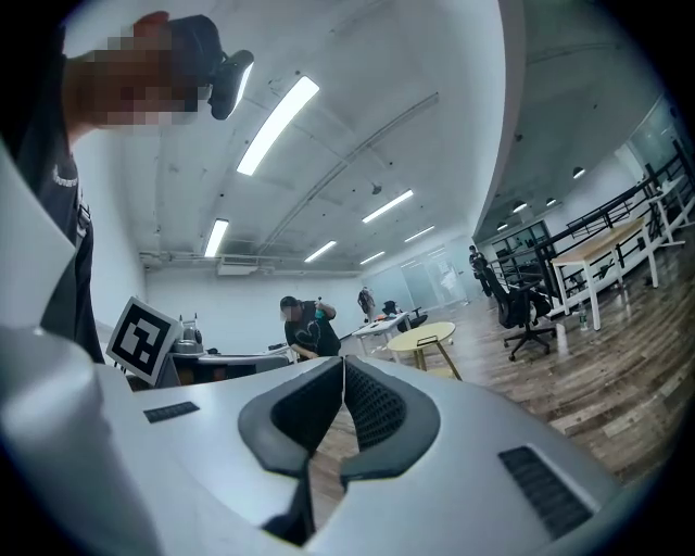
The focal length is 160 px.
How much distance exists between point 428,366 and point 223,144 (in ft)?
13.364

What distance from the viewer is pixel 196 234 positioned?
106.00 inches

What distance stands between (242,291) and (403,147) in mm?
5280

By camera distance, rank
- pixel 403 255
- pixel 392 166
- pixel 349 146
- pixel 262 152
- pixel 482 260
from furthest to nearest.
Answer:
pixel 403 255, pixel 392 166, pixel 349 146, pixel 482 260, pixel 262 152

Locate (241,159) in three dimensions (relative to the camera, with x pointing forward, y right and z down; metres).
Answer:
(1.353, -1.094, -1.230)

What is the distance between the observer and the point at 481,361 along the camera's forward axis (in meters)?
1.500

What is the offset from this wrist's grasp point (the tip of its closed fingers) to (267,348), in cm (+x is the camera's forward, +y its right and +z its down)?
(405.1, -217.1, 201.0)

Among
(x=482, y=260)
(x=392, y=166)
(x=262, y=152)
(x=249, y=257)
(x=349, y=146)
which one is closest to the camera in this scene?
(x=262, y=152)

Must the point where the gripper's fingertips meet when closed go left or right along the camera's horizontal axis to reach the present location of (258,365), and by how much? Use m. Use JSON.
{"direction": "left", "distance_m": 0.093}

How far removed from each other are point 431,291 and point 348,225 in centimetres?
396.9

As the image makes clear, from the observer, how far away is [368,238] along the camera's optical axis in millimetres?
6900

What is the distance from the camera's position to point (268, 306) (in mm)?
4643

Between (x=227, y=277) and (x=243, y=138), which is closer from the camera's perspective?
(x=243, y=138)

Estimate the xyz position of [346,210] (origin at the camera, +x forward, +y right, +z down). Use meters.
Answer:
(4.381, 0.055, -1.806)

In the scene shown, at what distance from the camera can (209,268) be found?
3.650 meters

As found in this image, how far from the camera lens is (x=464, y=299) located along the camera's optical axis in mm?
5212

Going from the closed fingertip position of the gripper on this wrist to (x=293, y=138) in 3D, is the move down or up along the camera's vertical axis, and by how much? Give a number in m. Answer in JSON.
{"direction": "up", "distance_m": 1.969}

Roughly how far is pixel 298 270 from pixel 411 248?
173.00 inches

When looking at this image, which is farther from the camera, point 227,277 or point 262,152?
point 227,277

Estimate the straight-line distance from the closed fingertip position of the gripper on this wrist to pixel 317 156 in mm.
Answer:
2960

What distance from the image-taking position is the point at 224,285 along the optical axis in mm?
3867

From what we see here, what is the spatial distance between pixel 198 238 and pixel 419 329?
4262 millimetres

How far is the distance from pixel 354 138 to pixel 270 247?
3937 millimetres

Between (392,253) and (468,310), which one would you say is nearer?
(468,310)

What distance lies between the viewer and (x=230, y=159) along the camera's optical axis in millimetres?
1697

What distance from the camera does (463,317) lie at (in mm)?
3471

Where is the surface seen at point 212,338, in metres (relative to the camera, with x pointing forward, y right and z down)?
(3.199, -3.218, 1.539)
